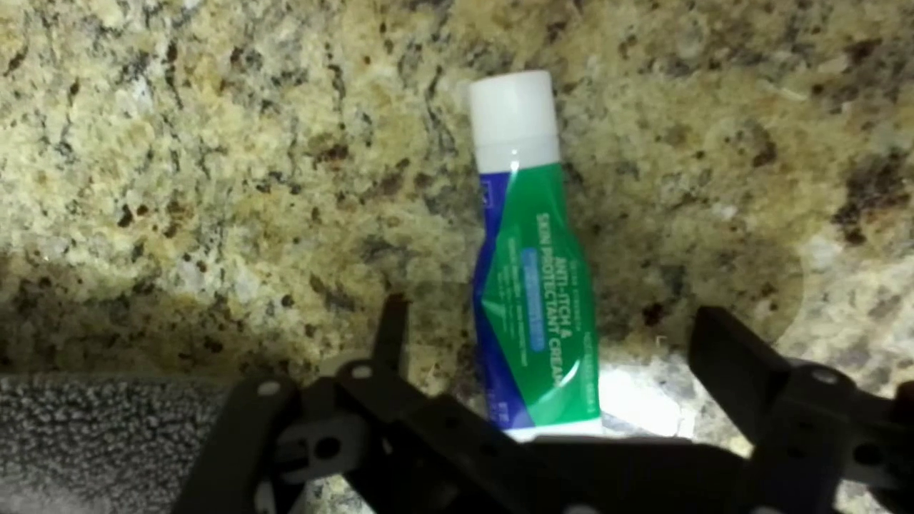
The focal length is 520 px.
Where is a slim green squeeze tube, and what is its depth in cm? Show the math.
Position in the image: (531, 280)
Opposite edges: (478, 261), (580, 251)
Size in pixels = sqrt((580 - 478)^2 + (261 - 251)^2) = 102 px
Real size ≈ 2.9 cm
Distance from the camera = focal length * real size / size in pixels = 520 * 2.9 / 102 = 14.8 cm
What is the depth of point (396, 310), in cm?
14.7
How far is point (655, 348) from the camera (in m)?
0.163
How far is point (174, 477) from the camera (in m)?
0.138
